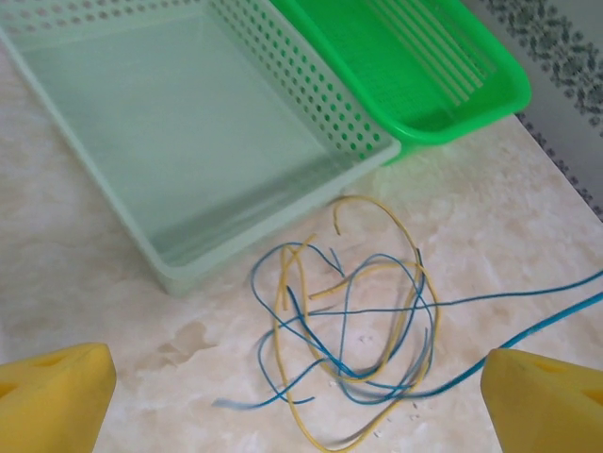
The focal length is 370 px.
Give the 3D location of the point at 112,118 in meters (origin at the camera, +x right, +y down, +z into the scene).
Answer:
(-0.184, -0.112, 0.371)

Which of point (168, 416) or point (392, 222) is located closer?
point (168, 416)

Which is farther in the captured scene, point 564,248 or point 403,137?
point 564,248

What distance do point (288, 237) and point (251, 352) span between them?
0.117 meters

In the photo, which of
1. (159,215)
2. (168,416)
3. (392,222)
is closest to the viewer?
(168,416)

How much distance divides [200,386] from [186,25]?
422mm

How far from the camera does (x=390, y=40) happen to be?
22.24 inches

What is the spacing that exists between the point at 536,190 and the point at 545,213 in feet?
0.125

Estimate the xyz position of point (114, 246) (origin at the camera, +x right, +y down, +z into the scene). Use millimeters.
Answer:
(-156, 15, 317)

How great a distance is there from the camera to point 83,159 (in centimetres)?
25.7

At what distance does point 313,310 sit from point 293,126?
0.216m

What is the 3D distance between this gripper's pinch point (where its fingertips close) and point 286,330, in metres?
0.240

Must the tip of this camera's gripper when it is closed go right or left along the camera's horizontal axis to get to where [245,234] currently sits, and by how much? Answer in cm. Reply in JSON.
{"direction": "left", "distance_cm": 3.6}

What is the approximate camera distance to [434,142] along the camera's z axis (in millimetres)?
356

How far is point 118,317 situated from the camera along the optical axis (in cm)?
29.3

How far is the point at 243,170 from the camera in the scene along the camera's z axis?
1.275 ft

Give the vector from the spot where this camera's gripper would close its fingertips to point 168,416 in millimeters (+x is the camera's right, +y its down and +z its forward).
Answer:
(-95, 104, 179)

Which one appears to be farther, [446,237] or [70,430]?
[446,237]

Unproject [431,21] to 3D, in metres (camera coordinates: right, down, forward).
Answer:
(0.192, -0.294, 0.519)

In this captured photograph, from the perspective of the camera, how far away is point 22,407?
0.213 ft

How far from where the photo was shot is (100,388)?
0.089 meters

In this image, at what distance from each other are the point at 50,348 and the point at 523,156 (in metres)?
0.622

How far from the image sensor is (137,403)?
0.271 metres

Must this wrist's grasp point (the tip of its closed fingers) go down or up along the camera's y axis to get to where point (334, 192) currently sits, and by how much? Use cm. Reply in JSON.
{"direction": "up", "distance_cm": 6.5}

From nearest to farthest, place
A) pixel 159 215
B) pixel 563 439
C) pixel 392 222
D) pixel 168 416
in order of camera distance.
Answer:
pixel 563 439
pixel 168 416
pixel 159 215
pixel 392 222

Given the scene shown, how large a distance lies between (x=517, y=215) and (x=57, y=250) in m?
0.522

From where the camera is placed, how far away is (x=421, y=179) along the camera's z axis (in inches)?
18.21
